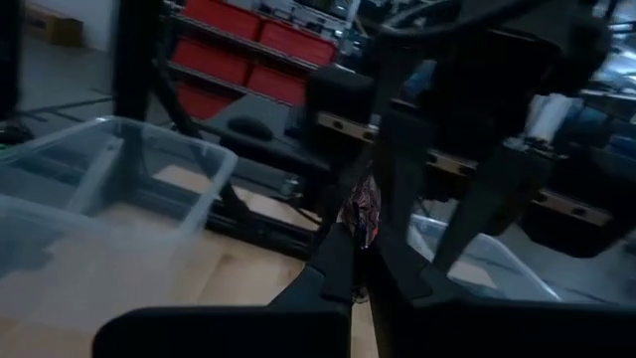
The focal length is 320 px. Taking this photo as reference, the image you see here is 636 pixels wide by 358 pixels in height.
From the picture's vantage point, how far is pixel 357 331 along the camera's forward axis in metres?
0.450

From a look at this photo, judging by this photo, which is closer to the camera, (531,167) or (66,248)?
(531,167)

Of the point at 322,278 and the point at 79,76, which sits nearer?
the point at 322,278

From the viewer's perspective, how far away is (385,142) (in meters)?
0.174

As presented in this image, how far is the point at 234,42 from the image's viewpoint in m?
2.271

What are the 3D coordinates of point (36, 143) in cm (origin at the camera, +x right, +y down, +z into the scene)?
(-29.0, -3.8, 32.5)

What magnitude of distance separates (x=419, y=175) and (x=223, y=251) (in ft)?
1.361

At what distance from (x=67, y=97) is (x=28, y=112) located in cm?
48.2

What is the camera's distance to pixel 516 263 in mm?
485

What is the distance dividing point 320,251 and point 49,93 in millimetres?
3747

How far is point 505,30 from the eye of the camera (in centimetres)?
14.6

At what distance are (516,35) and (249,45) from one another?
2355 millimetres

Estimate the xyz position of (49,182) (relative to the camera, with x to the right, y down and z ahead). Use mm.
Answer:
(-306, 2, 360)

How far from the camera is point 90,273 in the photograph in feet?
0.937

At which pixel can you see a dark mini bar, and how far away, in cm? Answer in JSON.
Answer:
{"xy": [363, 213], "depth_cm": 9.5}

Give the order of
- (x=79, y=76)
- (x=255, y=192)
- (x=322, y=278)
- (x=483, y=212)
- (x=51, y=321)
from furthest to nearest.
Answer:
(x=79, y=76) → (x=255, y=192) → (x=51, y=321) → (x=483, y=212) → (x=322, y=278)

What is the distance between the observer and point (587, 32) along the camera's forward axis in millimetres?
148

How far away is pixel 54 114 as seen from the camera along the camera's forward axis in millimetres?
2598
